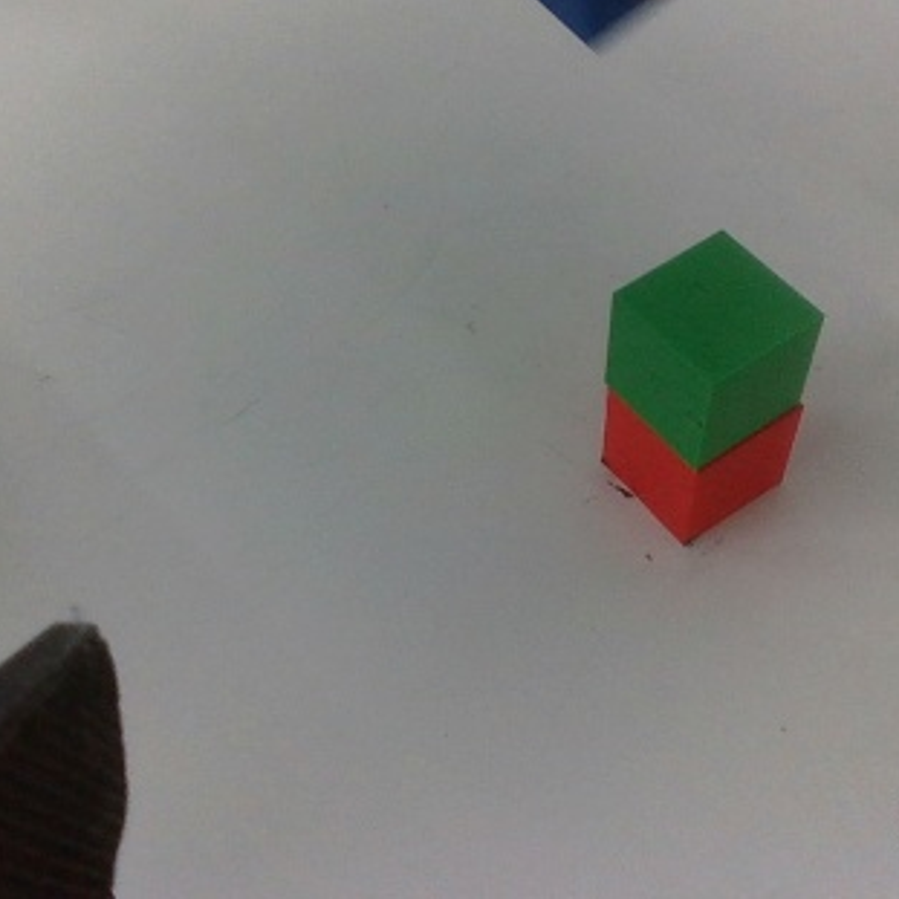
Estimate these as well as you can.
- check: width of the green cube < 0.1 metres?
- yes
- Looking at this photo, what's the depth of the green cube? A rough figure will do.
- around 0.42 metres
